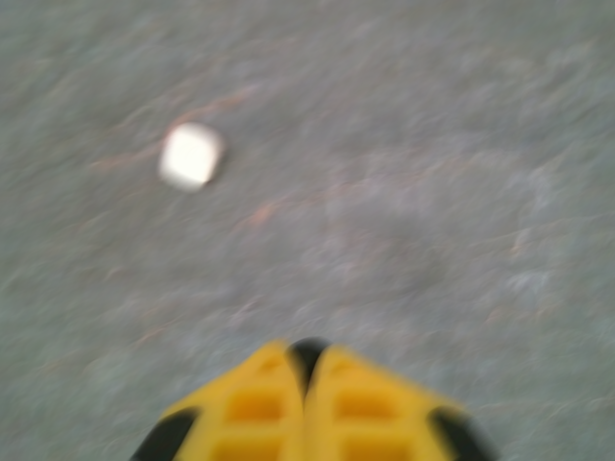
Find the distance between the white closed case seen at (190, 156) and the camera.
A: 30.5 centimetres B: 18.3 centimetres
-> A: 30.5 centimetres
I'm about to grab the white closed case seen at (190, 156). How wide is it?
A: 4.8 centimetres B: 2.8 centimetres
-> A: 4.8 centimetres
